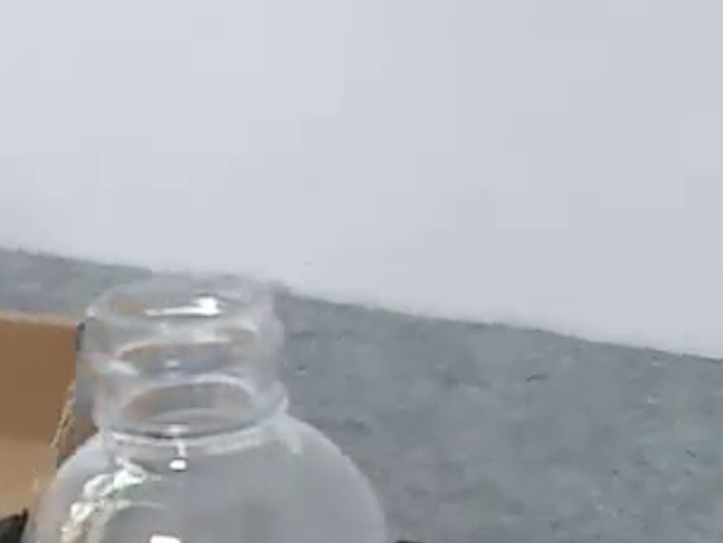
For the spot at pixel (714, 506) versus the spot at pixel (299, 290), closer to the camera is the spot at pixel (714, 506).
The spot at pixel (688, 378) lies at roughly 549 mm from the camera.
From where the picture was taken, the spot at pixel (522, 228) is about 542 mm away.
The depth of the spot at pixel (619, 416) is 503 mm.
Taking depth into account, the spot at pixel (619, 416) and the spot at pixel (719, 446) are 46 mm apart.
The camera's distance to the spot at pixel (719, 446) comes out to 502 mm.
